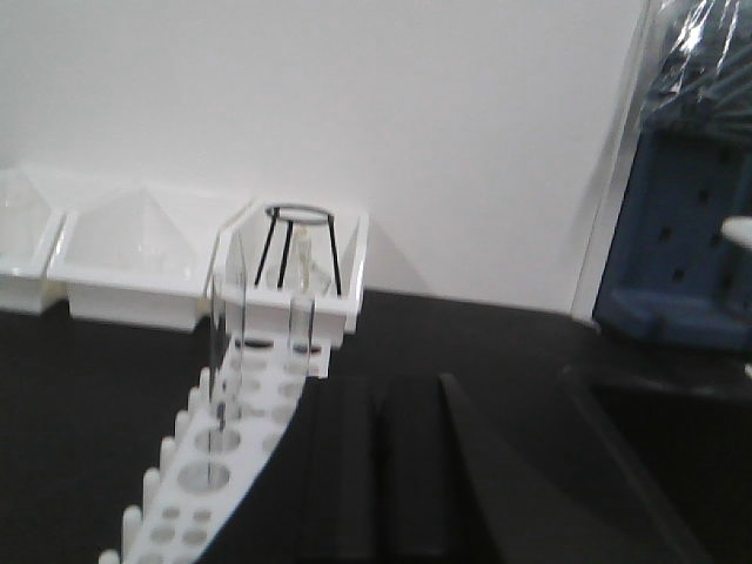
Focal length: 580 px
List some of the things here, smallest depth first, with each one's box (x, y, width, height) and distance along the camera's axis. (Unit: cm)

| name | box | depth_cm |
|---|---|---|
| white perforated rack | [122, 334, 208, 230] | 27.5 |
| white plastic tray | [217, 200, 152, 148] | 61.1 |
| white plastic tray | [0, 170, 65, 144] | 66.0 |
| black wire stand | [254, 203, 88, 94] | 71.1 |
| white plastic tray | [48, 186, 202, 145] | 78.4 |
| blue plastic container | [593, 133, 159, 218] | 80.7 |

